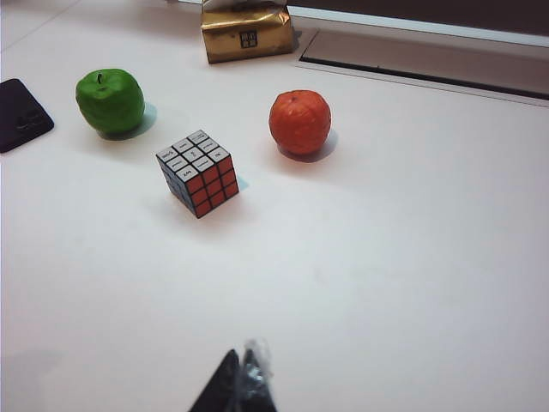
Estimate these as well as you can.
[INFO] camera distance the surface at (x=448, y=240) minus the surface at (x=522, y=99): -0.130 m.
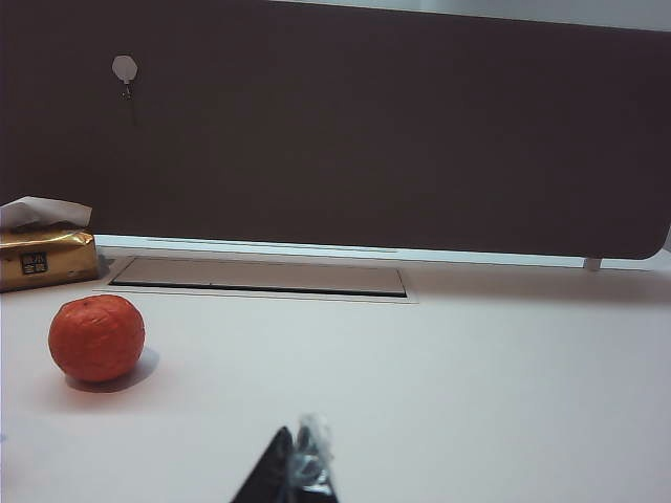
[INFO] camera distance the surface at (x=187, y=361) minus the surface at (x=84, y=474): 0.129 m.
